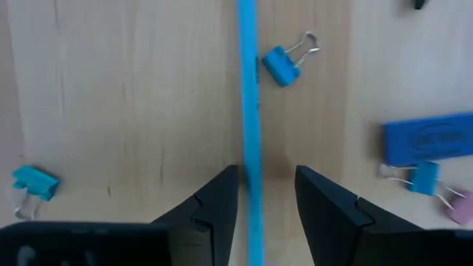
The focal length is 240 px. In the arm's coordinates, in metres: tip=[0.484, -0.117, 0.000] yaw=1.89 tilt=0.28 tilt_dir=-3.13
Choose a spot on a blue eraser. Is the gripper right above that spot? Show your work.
Blue eraser: at (429, 138)
Where the gripper would land: (260, 176)
Error right in the picture ≈ 0.074 m
Error up in the picture ≈ 0.018 m
Picture right, in the arm's axes = (cos(yaw), sin(yaw)) = (cos(1.89), sin(1.89)) = (-0.314, 0.949)
Picture up, in the arm's axes = (-sin(yaw), cos(yaw)) = (-0.949, -0.314)
Move = error right * picture right + error up * picture up = 0.074 * (-0.314, 0.949) + 0.018 * (-0.949, -0.314) = (-0.040, 0.065) m
New position = tip + move = (0.484, -0.117) + (-0.040, 0.065) = (0.444, -0.052) m
Length of the move = sqrt((-0.040)^2 + 0.065^2) = 0.076 m
Lined up (within 0.02 m)? 0.076 >= 0.02, so no
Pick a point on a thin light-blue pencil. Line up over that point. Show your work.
Thin light-blue pencil: at (247, 96)
Where the gripper would land: (260, 176)
Error right in the picture ≈ -0.006 m
Error up in the picture ≈ 0.036 m
Picture right, in the arm's axes = (cos(yaw), sin(yaw)) = (cos(1.89), sin(1.89)) = (-0.314, 0.949)
Picture up, in the arm's axes = (-sin(yaw), cos(yaw)) = (-0.949, -0.314)
Move = error right * picture right + error up * picture up = -0.006 * (-0.314, 0.949) + 0.036 * (-0.949, -0.314) = (-0.032, -0.017) m
New position = tip + move = (0.484, -0.117) + (-0.032, -0.017) = (0.452, -0.134) m
Length of the move = sqrt((-0.032)^2 + (-0.017)^2) = 0.036 m
Lined up before moving (within 0.02 m)? 0.036 >= 0.02, so no
